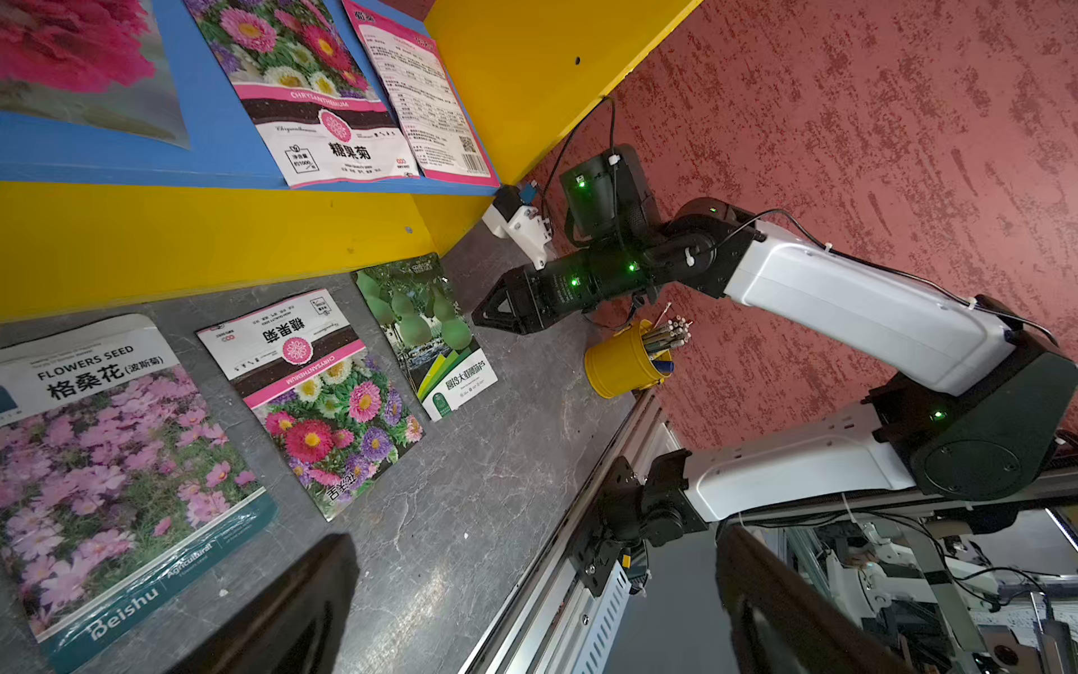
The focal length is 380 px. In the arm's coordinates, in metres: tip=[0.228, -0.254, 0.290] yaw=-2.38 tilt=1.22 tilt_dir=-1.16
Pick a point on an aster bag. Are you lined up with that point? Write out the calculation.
Aster bag: pixel (316, 389)
Where the gripper would land if it went straight down: (255, 592)
Gap right in the picture ≈ -0.006 m (as if seen from straight overhead; perspective puts the point's pixel right of the landing spot)
Gap up in the picture ≈ 0.143 m
Picture right, in the arm's axes = (cos(yaw), sin(yaw)) = (cos(-2.38), sin(-2.38)) = (-0.724, -0.690)
Picture up, in the arm's axes = (-sin(yaw), cos(yaw)) = (0.690, -0.724)
Move = gap right × picture right + gap up × picture up = -0.006 × (-0.724, -0.690) + 0.143 × (0.690, -0.724) = (0.103, -0.099) m
New position = tip + move = (0.228, -0.254) + (0.103, -0.099) = (0.331, -0.353) m
Length of the move = √(0.103² + (-0.099)²) = 0.143 m
Lined up (within 0.02 m)? 0.143 ≥ 0.02, so no
